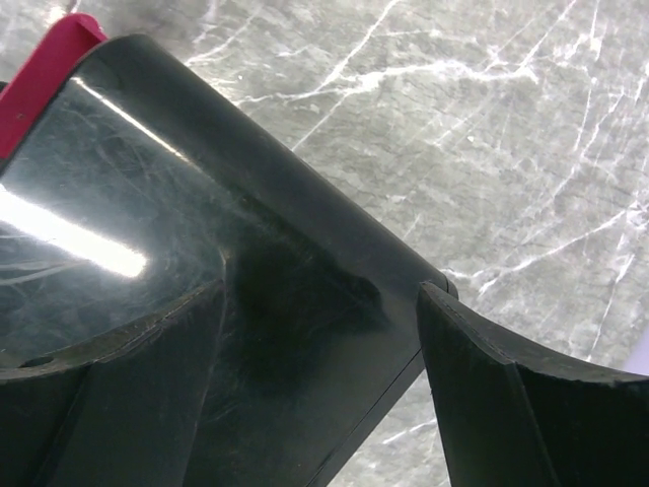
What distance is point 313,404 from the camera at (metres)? approx. 0.178 m
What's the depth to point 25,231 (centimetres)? approx. 15.4 cm
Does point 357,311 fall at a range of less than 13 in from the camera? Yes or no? yes
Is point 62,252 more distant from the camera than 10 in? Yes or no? no
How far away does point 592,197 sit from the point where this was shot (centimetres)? approx. 37.7 cm
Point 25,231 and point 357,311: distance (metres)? approx. 0.136 m
